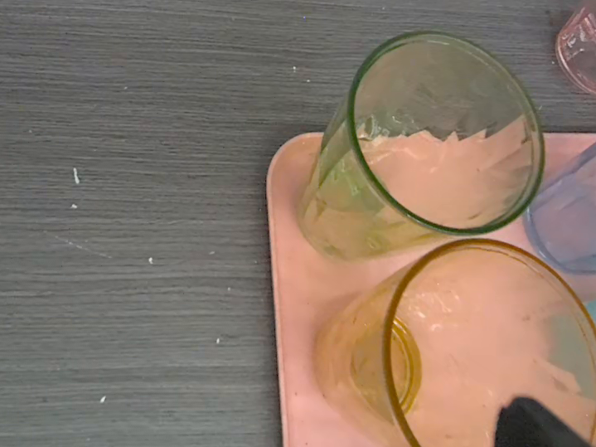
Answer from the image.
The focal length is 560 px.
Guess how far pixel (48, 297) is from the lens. Around 31.3cm.
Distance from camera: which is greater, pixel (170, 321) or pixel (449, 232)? Pixel (170, 321).
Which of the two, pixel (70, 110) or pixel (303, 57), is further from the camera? Pixel (303, 57).
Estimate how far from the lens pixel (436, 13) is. Around 42.6cm.
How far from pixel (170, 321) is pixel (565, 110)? Around 32.0cm.
